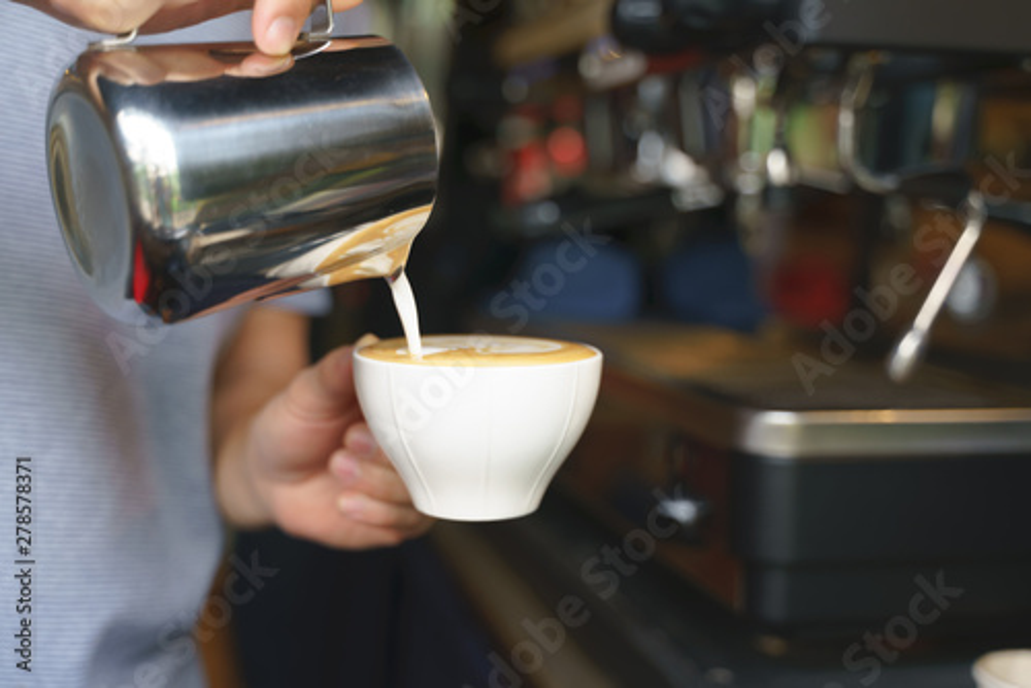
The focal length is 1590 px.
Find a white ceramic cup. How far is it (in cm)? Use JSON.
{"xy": [477, 421], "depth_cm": 58.4}
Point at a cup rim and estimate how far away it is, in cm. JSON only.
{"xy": [500, 367], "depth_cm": 57.7}
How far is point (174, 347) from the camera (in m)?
0.761
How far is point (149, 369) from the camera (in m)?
0.755
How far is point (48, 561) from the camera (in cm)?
69.6
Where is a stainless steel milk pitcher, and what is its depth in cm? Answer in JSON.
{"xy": [238, 172], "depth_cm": 53.9}
